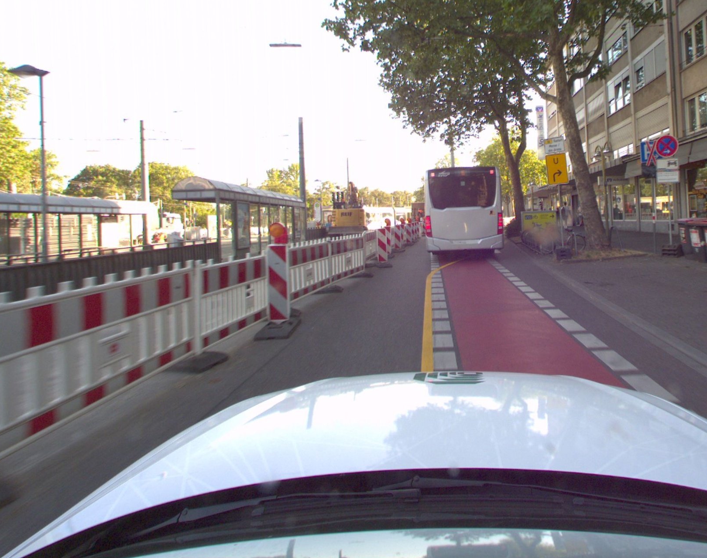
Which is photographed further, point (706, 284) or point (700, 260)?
point (700, 260)

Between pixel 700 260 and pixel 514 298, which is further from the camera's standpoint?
pixel 700 260

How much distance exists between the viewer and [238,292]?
5.86 meters

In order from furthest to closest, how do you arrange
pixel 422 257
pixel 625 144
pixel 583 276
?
pixel 625 144 → pixel 422 257 → pixel 583 276

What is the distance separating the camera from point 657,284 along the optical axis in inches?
289

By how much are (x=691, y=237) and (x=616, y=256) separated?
2052mm

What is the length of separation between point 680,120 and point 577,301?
1424 cm

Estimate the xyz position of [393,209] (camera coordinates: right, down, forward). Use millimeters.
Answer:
(6210, -10120, 62386)

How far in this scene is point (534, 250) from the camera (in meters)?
15.3

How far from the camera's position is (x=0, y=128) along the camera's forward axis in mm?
36925

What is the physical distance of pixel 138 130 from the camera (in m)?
29.4

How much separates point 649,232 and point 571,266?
10896 millimetres

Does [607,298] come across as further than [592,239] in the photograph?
No

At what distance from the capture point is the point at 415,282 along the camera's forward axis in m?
9.69

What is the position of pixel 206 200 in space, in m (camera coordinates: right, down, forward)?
(-5.82, -3.29, 18.80)

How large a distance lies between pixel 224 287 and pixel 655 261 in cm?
1038

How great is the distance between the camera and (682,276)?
7786mm

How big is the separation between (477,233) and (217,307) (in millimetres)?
9125

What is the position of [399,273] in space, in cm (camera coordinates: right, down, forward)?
(129, -16, 1149)

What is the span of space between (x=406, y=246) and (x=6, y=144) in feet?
112

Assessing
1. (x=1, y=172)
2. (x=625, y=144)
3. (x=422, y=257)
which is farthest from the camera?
(x=1, y=172)

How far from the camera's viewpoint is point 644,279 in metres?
7.93

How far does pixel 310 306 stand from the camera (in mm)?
7752
